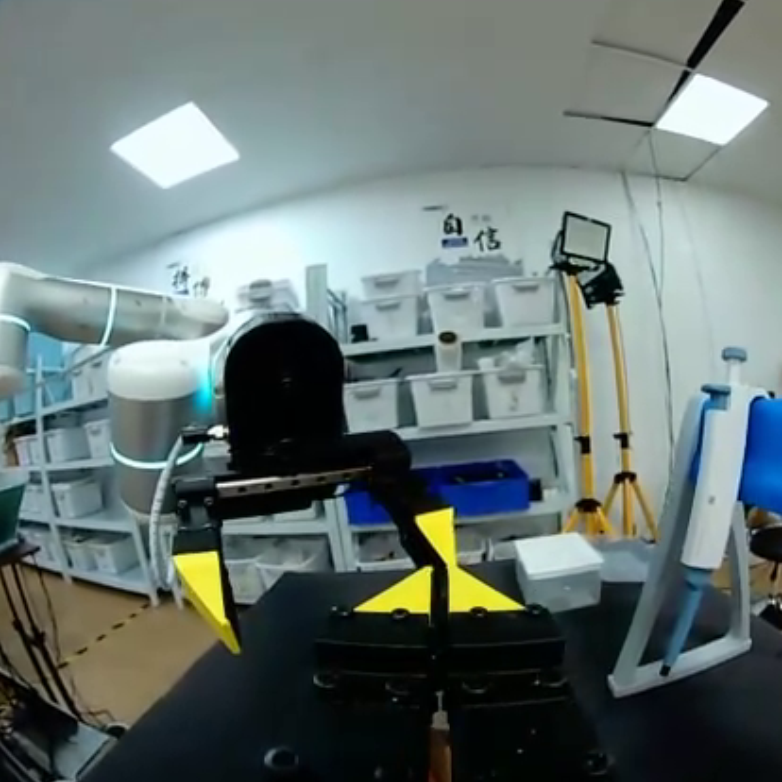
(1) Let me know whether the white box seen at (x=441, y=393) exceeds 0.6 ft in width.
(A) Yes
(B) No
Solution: (A)
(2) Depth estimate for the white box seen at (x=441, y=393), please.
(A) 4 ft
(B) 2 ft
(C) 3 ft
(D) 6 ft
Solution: (D)
